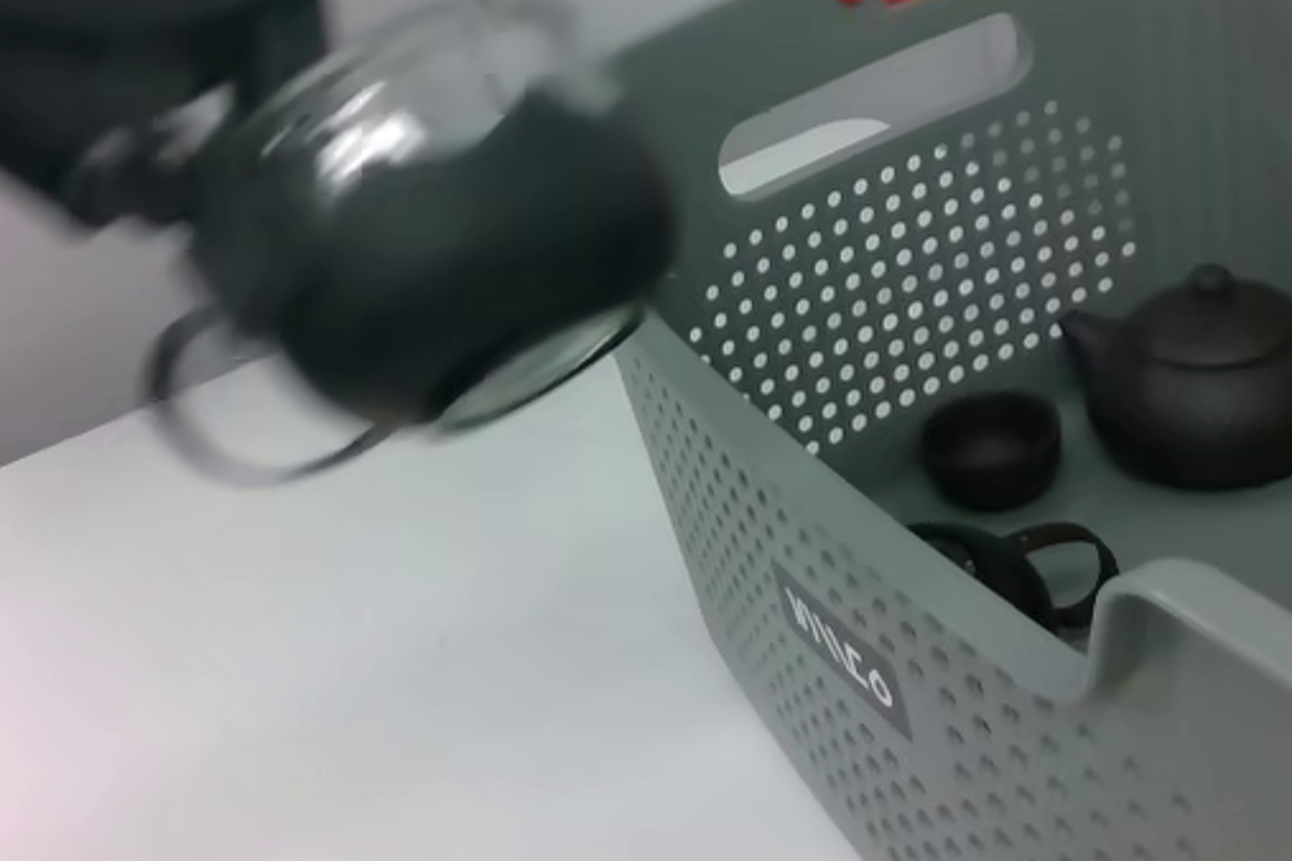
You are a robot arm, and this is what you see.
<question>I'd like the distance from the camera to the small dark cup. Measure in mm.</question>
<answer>534 millimetres</answer>
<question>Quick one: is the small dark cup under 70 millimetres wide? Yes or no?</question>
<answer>yes</answer>
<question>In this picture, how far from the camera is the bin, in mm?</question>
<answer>199 millimetres</answer>
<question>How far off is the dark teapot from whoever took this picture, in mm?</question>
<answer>491 millimetres</answer>
